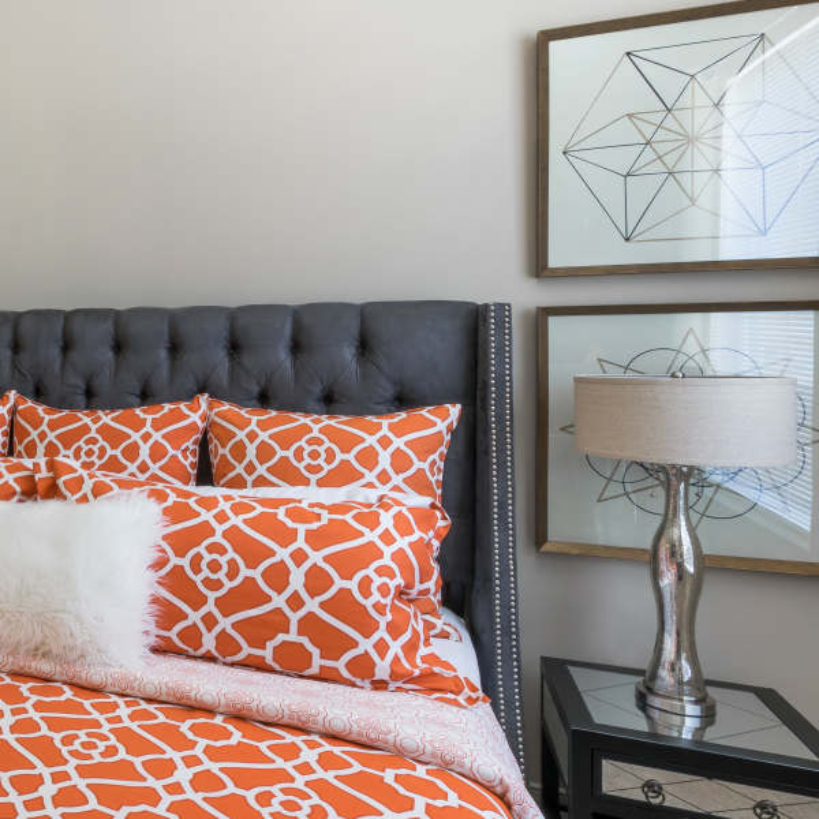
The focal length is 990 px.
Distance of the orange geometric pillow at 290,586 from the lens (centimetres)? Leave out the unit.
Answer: 178.3
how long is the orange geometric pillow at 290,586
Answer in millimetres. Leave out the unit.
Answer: 851
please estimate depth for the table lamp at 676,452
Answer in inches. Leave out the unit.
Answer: 74.8
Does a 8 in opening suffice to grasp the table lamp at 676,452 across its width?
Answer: No.
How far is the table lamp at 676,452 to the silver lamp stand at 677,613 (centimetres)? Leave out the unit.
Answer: 35.8
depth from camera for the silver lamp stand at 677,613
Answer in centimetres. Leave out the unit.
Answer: 202.4
